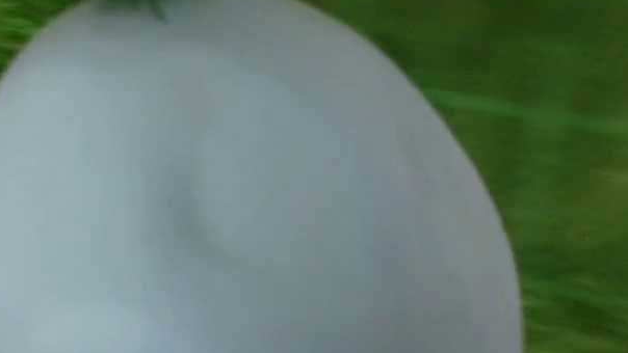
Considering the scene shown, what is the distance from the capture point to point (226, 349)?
0.073 meters

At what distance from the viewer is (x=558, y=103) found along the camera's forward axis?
22.7 centimetres

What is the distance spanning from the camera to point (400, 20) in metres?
0.236

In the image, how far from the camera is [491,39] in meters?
0.231

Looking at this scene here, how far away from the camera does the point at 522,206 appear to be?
228 millimetres

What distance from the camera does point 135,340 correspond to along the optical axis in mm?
73

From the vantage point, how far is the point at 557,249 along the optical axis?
225 mm

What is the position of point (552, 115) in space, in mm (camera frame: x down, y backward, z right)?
(-14, -228, 55)

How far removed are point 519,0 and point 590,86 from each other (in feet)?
0.084

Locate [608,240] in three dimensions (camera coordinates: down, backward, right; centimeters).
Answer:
(1.5, -22.2, 6.7)

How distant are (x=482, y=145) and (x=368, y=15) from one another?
0.042 metres

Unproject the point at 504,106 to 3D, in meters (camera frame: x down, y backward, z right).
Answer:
(-0.016, -0.231, 0.045)

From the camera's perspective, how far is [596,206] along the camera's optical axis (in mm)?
223

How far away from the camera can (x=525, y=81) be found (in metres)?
0.229
